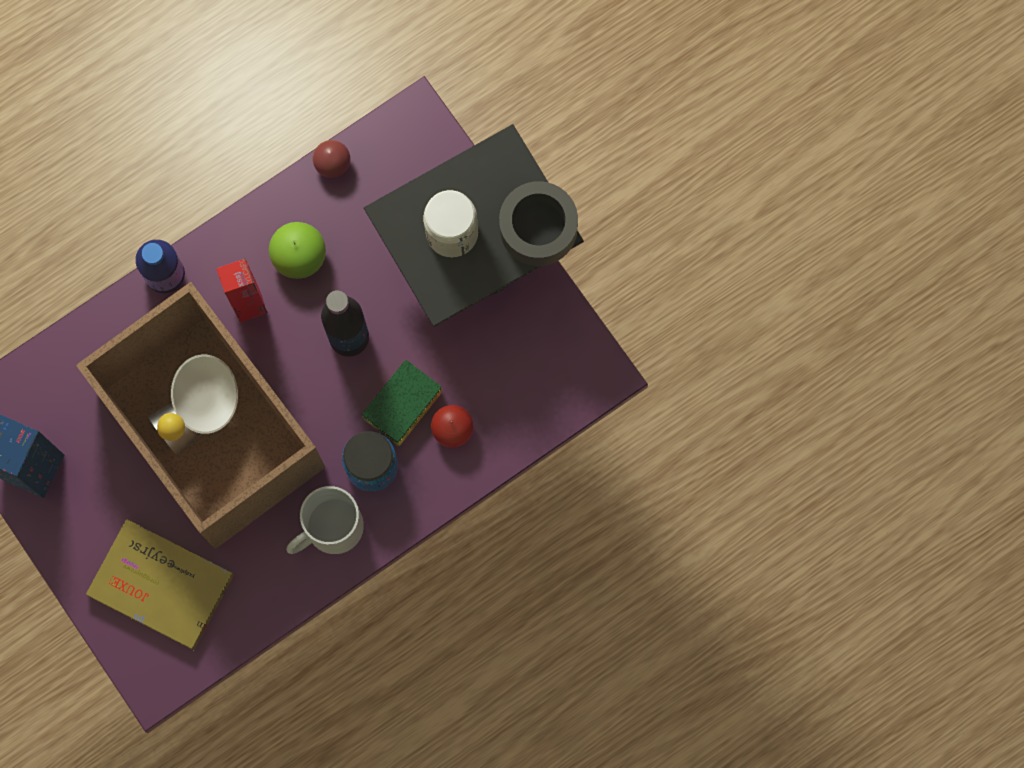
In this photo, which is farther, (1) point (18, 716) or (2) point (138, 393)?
(1) point (18, 716)

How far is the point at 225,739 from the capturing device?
14.052ft

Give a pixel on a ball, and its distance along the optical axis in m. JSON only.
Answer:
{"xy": [331, 158], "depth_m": 3.682}

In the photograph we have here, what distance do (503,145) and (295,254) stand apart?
346 mm

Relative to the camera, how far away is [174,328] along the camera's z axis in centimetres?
363.4

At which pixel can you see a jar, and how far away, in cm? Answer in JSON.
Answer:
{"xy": [370, 461], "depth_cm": 355.2}

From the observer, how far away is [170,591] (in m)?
3.588

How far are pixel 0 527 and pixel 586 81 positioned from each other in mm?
1316

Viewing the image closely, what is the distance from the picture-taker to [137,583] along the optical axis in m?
3.590

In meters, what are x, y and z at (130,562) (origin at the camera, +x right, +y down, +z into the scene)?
(-0.552, 0.258, 3.596)

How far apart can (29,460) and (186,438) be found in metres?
0.239

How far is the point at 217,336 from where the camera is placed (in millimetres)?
3684

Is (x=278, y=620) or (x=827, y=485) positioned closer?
(x=278, y=620)

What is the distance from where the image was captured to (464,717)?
4.287 metres

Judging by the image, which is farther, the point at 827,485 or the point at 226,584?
the point at 827,485

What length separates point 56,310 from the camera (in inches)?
174.65

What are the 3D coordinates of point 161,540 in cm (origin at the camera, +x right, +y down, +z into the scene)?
(-50.8, 22.7, 360.2)

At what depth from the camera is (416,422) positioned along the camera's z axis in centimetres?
364.4

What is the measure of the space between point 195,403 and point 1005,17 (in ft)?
5.894
